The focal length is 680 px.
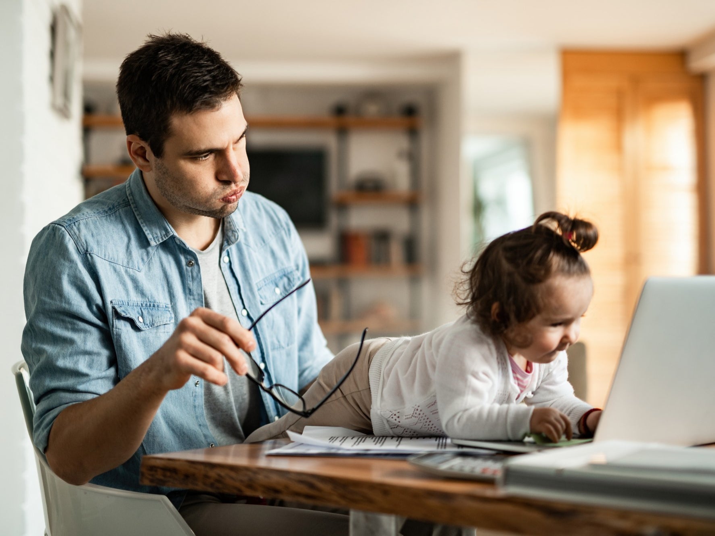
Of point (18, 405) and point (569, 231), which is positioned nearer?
point (569, 231)

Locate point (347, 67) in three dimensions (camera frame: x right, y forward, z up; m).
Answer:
(-0.09, 5.89, 1.74)

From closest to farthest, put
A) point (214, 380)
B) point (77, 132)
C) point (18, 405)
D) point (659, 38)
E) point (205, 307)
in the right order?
point (214, 380) → point (205, 307) → point (18, 405) → point (77, 132) → point (659, 38)

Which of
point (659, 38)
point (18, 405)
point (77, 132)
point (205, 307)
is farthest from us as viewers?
point (659, 38)

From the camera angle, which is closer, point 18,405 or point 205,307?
point 205,307

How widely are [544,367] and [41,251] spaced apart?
0.81m

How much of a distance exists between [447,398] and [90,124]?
5994 mm

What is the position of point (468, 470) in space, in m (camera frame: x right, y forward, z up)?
(0.10, 0.64, -0.19)

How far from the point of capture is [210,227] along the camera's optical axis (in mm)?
1349

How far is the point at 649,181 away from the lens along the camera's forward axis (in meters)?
5.36

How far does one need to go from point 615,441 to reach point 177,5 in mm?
4515

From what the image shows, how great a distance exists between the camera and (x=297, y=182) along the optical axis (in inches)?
250

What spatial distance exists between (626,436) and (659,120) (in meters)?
5.27

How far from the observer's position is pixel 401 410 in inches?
37.4

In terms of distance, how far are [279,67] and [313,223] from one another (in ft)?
4.64

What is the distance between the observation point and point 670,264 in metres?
5.32

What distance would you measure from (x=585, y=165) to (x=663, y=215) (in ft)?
2.40

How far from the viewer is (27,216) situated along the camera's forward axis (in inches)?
97.6

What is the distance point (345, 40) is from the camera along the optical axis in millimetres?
5305

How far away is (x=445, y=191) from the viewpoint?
6114 mm

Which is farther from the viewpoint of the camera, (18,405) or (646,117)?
(646,117)

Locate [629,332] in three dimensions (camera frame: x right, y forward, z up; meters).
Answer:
(0.32, 0.81, -0.08)

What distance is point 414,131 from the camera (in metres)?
6.52
